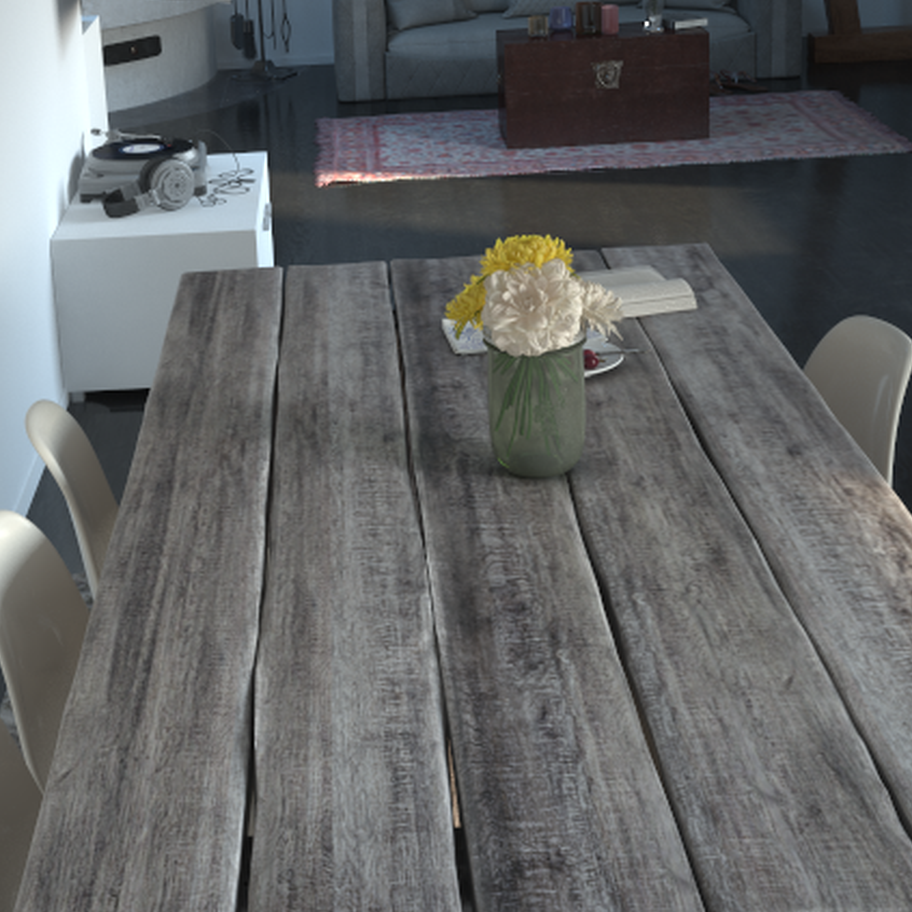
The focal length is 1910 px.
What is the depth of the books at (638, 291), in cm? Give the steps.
Opposite edges: (581, 274), (695, 307)
Actual size ≈ 23.3 cm
Size in the image = √((695 − 581)² + (307 − 274)²) = 119 px
Distance = focal length × actual size ÷ size in the image = 1910 × 23.3 ÷ 119 = 374.0 cm
